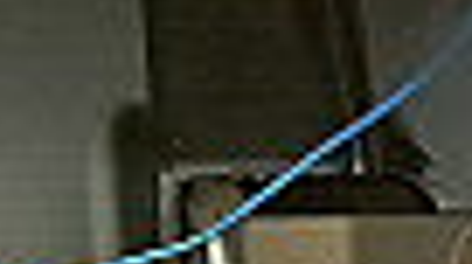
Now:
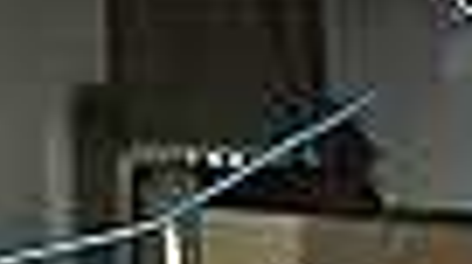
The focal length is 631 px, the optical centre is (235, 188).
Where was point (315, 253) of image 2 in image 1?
[366, 256]
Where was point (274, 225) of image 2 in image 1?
[321, 230]
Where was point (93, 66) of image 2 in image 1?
[133, 88]
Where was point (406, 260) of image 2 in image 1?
[466, 256]
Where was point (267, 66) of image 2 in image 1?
[308, 79]
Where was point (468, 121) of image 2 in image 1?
out of view
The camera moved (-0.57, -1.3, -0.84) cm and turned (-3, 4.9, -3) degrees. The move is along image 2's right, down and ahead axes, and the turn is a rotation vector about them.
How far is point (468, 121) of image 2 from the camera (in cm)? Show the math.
Match in image 1: out of view, so can't triangulate
Depth by eye ~ 60.9 cm
